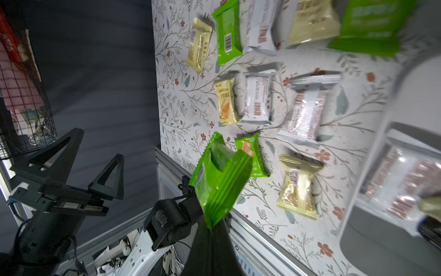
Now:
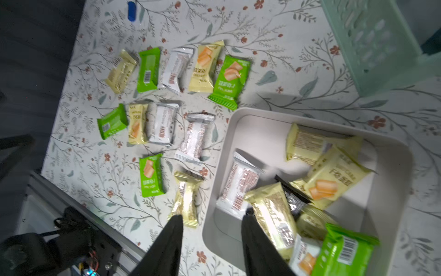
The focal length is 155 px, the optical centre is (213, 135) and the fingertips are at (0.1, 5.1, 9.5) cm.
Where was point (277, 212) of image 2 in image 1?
out of view
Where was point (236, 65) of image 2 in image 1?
out of view
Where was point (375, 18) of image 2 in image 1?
out of view
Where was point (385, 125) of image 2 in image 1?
out of view
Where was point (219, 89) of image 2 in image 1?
[353, 26]
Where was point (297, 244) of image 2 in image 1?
out of view
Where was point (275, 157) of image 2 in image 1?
out of view
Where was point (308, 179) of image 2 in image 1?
out of view
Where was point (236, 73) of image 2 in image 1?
out of view
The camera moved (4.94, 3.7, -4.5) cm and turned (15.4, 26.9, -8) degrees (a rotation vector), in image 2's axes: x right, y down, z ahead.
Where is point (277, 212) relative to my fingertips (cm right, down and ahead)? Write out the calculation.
In image 1: out of view, so can't triangulate
Depth by eye ≈ 20.3 cm
Right of the camera ≈ 8.4 cm
Down from the camera ≈ 9.5 cm
From the fingertips = (right, down, depth) - fingertips = (8.4, 9.5, 20.3) - (0.1, 5.1, 9.5) = (8.3, 4.4, 10.8) cm
Between the fingers? no
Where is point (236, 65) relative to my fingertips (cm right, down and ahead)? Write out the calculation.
In image 1: out of view, so can't triangulate
Depth by eye ≈ 25.9 cm
Right of the camera ≈ 3.7 cm
Down from the camera ≈ -10.8 cm
From the fingertips = (right, down, depth) - fingertips = (3.7, -10.8, 25.9) - (0.1, 5.1, 9.5) = (3.6, -15.9, 16.4) cm
Between the fingers? no
